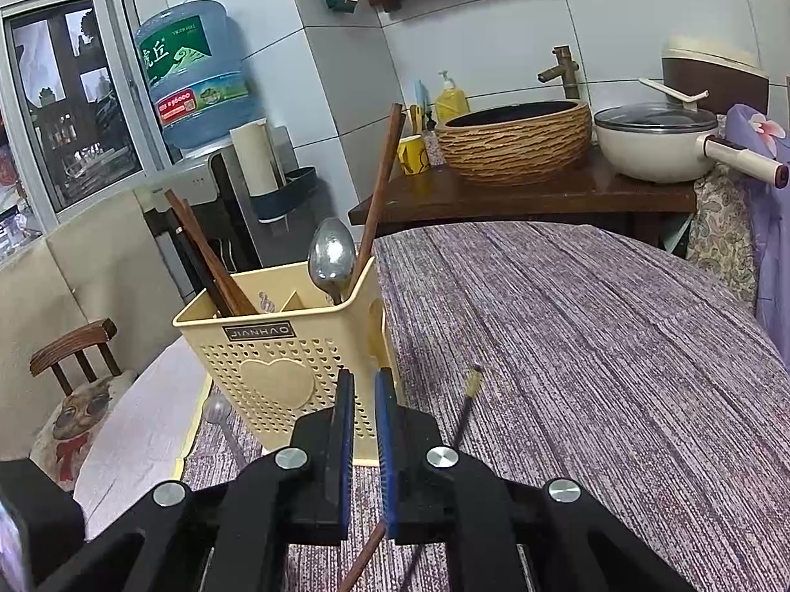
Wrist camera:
Prompt: To move the white pan at pixel (656, 143) closer to the middle of the picture, which way would it have to go, right or left?
Response: left

Prompt: With the camera held level facing north, which way from centre lies the white pan at pixel (656, 143), west or east?
Response: east

